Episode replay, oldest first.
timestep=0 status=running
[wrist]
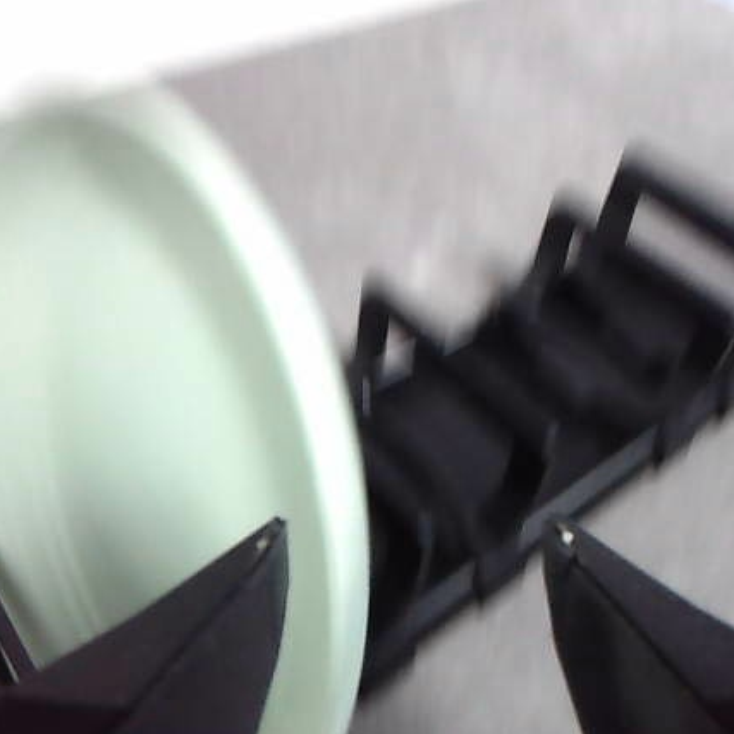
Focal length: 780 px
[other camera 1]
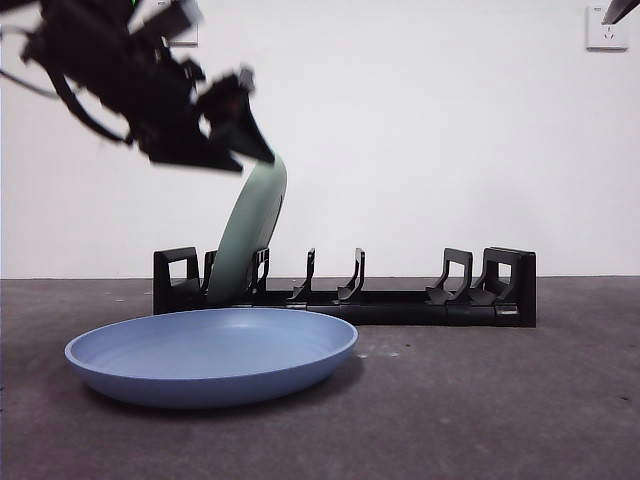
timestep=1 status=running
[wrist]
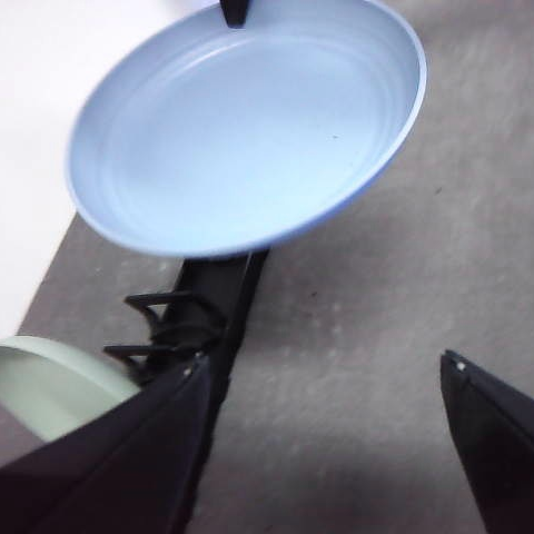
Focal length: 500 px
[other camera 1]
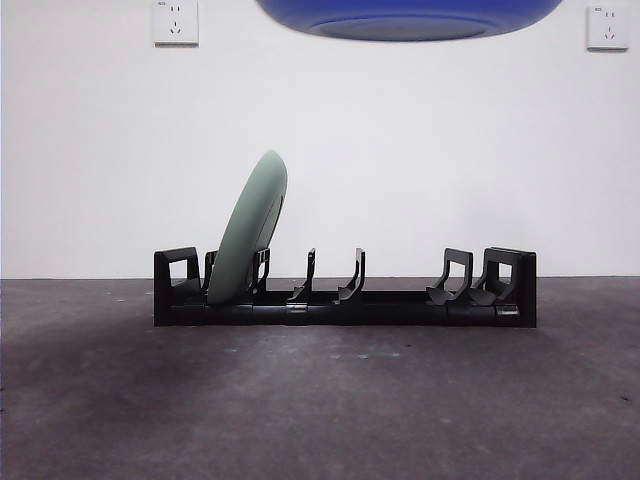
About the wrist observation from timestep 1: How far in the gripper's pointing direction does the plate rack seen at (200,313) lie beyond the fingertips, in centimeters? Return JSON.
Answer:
{"value_cm": 37.9}
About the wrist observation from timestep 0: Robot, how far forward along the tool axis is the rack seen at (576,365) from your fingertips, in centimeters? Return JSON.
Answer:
{"value_cm": 24.2}
